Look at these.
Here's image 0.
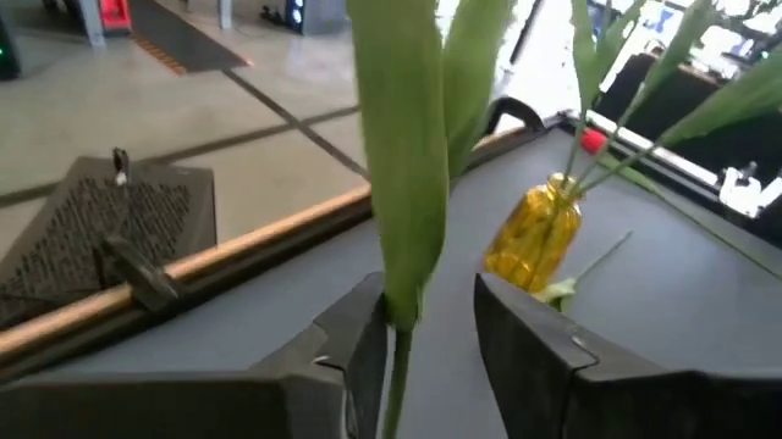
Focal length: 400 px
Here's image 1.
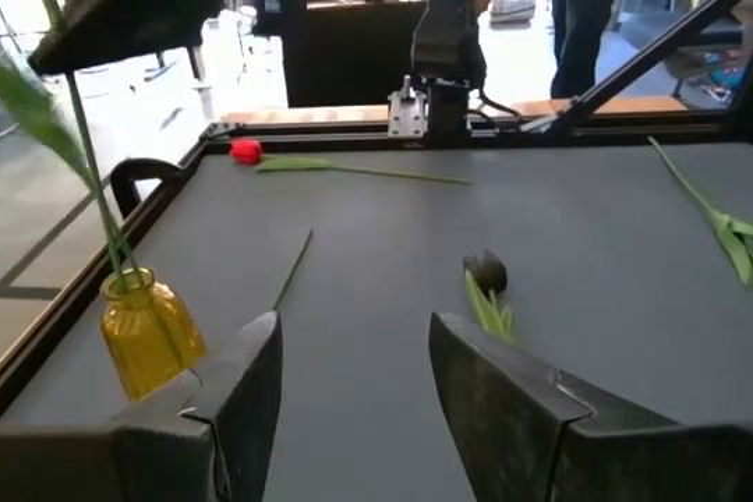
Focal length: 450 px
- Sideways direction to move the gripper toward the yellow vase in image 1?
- left
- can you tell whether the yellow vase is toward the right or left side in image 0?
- right
